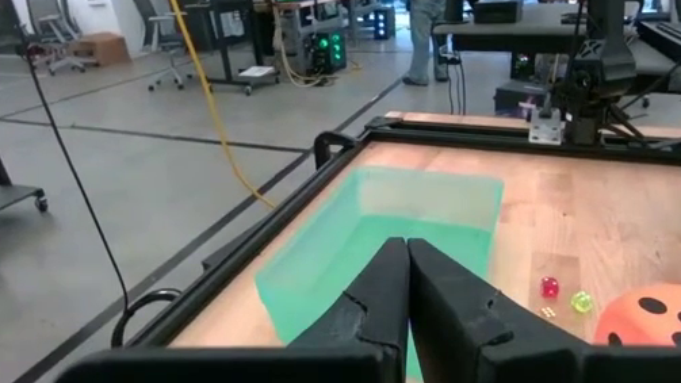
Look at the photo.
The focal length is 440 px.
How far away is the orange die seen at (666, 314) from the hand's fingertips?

26.6 cm

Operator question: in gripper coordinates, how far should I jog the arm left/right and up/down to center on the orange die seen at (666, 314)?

18.7 cm to the right and 12.7 cm down

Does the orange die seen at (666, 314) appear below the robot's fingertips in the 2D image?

yes

